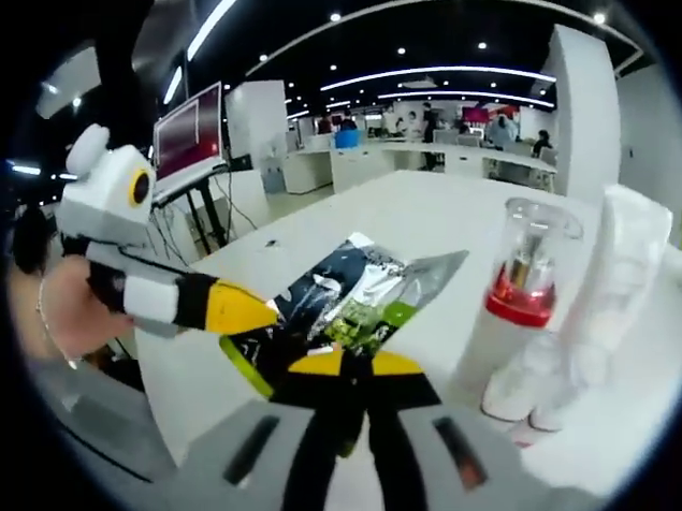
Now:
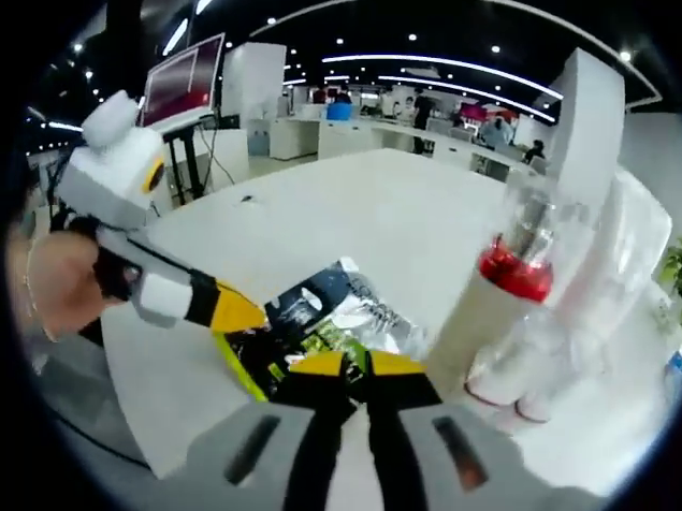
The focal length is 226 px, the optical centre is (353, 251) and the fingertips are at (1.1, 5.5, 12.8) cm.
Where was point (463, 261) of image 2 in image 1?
[481, 272]
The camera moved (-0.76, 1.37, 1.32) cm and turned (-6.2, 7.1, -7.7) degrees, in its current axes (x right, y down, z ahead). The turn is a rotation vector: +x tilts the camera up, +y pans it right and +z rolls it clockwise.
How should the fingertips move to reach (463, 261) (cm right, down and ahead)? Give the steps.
Match in image 1: (481, 272)
Lens distortion: too large to triangulate
Estimated depth ≈ 29.6 cm
Right of the camera ≈ 15.8 cm
Down from the camera ≈ 1.4 cm
Offset = (right, down, depth) − fingertips = (15.8, 1.4, 29.6) − (1.1, 5.5, 12.8) = (14.7, -4.1, 16.8) cm
Would closing now pinch that exact spot? no
